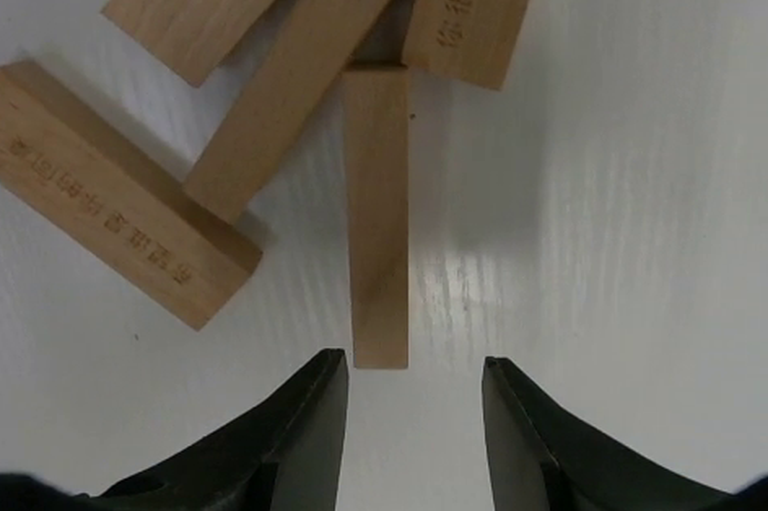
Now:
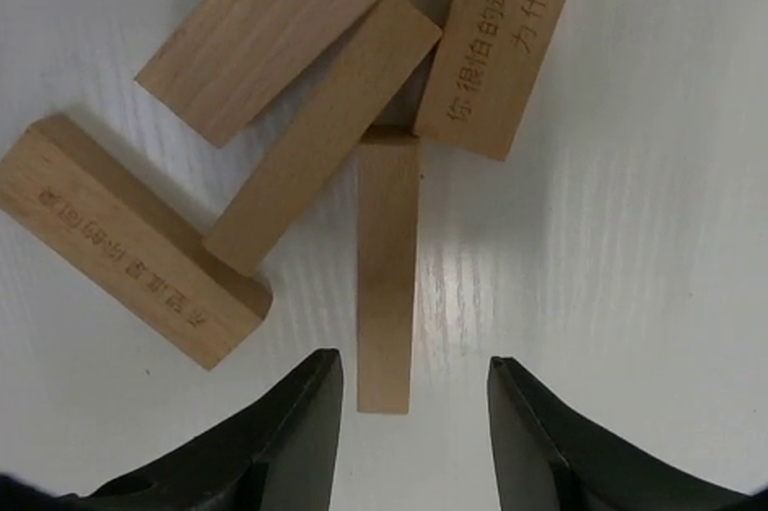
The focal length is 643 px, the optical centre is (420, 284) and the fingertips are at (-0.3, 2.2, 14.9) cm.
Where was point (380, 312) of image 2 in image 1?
[372, 260]
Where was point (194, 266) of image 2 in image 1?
[176, 217]
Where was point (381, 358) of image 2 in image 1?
[376, 310]
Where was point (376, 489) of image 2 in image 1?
[379, 452]
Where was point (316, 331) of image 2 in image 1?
[310, 288]
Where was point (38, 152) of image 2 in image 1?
[5, 98]
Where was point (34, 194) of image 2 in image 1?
[5, 144]
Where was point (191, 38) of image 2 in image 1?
out of view
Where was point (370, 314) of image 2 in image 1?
[362, 264]
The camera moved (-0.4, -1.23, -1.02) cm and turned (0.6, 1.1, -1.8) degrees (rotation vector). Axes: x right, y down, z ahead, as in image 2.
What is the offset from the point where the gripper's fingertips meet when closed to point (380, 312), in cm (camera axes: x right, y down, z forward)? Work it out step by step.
Match in image 1: (372, 260)
Lens distortion: small
With the camera's turn undone = (372, 260) rotated by (-0.6, -1.1, 1.8) degrees = (360, 265)
Parallax in y = 265 − 312 = -47 px
Pixels from centre = 265 − 284 = -19 px
Depth = (focal length × move down − pixels from centre × move ahead) ÷ parallax = (643 × (-1.23) − (-19) × (-1.02)) ÷ (-47) = (-790.89 − 19.38) ÷ (-47) = -810.27 ÷ (-47) = 17.2 cm
Right of the camera = (x − centre x) × depth ÷ focal length = (380 − 420) × 17.2 ÷ 643 = -1.1 cm
Down from the camera = (y − centre y) × depth ÷ focal length = (312 − 284) × 17.2 ÷ 643 = 0.7 cm
Offset = (right, down, depth) − fingertips = (-1.1, 0.7, 17.2) − (-0.3, 2.2, 14.9) = (-0.8, -1.5, 2.3) cm
Would closing now pinch that exact spot? no
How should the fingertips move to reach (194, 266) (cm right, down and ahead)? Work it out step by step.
Match in image 1: (176, 217)
Lens distortion: small
With the camera's turn undone = (176, 217) rotated by (-0.6, -1.1, 1.8) degrees = (164, 215)
Parallax in y = 215 − 266 = -51 px
Pixels from centre = 215 − 284 = -69 px
Depth = (focal length × move down − pixels from centre × move ahead) ÷ parallax = (643 × (-1.23) − (-69) × (-1.02)) ÷ (-51) = (-790.89 − 70.38) ÷ (-51) = -861.27 ÷ (-51) = 16.9 cm
Right of the camera = (x − centre x) × depth ÷ focal length = (194 − 420) × 16.9 ÷ 643 = -5.9 cm
Down from the camera = (y − centre y) × depth ÷ focal length = (266 − 284) × 16.9 ÷ 643 = -0.5 cm
Offset = (right, down, depth) − fingertips = (-5.9, -0.5, 16.9) − (-0.3, 2.2, 14.9) = (-5.6, -2.7, 2.0) cm
Would closing now pinch that exact spot? no
